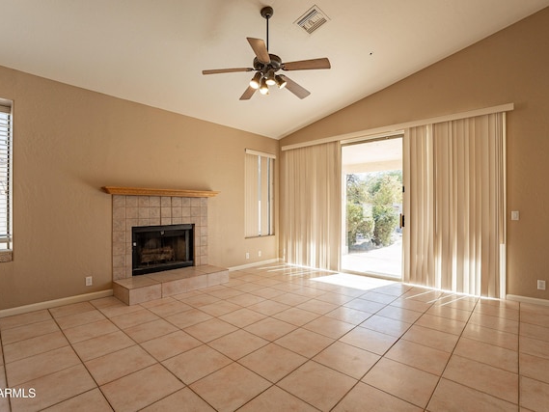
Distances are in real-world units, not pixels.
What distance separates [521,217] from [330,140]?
315 cm

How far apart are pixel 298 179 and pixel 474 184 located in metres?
3.15

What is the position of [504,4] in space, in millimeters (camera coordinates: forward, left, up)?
(3386, -2761, 2424)

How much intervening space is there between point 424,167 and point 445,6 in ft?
6.87

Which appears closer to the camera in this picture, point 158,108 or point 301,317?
point 301,317

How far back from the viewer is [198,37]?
3.23m

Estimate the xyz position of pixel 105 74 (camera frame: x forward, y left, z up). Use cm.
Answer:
(361, 216, 168)

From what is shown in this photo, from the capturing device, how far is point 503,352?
2451 mm

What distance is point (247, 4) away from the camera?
290cm

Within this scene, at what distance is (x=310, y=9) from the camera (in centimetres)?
307

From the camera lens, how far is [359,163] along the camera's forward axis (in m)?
6.36

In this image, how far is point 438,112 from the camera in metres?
4.29

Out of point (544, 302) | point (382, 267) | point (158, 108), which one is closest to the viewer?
point (544, 302)

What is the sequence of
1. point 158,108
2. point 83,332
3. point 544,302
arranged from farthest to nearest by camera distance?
1. point 158,108
2. point 544,302
3. point 83,332

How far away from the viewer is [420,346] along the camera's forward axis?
2.57 m

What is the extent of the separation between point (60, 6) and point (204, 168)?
9.47 feet

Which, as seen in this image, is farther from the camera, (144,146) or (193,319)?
(144,146)

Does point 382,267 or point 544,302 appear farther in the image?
point 382,267

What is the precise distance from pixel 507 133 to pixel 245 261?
4778 millimetres

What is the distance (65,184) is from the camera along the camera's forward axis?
143 inches

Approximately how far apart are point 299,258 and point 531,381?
4.27m

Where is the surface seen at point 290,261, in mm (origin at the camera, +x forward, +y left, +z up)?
(6269, -365, -1244)

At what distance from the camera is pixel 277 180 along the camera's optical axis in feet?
21.4
